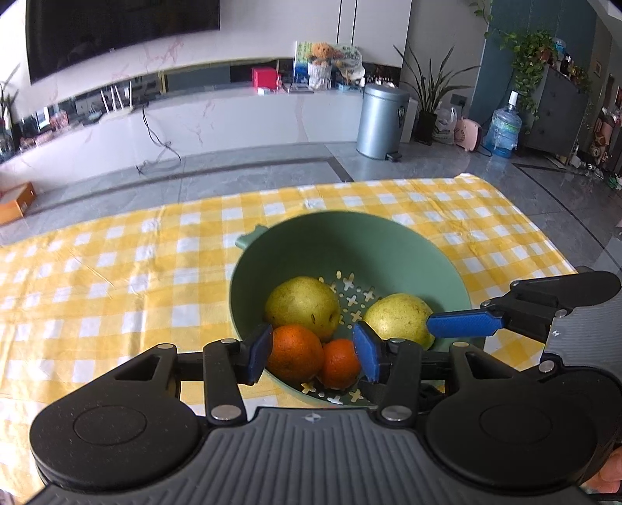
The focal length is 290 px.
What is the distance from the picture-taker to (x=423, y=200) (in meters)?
0.470

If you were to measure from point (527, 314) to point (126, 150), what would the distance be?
5.629 feet

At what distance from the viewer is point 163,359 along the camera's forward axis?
0.273ft

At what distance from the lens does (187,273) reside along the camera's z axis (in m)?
0.320

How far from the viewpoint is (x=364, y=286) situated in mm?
319

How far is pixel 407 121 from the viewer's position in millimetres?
1627

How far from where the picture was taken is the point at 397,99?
127.0cm

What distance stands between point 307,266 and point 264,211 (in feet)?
0.494

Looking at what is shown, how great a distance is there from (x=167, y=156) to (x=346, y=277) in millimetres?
1467

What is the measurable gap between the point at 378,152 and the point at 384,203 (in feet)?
3.854

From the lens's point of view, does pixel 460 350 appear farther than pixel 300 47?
No

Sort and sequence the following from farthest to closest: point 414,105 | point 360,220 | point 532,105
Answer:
point 532,105 → point 414,105 → point 360,220

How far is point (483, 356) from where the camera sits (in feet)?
0.272

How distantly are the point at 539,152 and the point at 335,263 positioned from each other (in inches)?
129.70

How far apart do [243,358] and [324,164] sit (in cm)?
141.8

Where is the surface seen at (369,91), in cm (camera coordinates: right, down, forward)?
(29.9, -88.4, 131.2)

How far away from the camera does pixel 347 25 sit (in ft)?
4.341

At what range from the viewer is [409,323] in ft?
0.724

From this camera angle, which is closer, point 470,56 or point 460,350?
point 460,350

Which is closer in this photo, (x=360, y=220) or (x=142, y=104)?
(x=360, y=220)

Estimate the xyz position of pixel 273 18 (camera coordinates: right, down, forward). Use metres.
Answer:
(-0.220, -1.358, 1.201)

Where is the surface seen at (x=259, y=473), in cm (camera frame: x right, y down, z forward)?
(-1.0, 3.9, 4.2)

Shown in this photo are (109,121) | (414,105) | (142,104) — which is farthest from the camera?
(414,105)
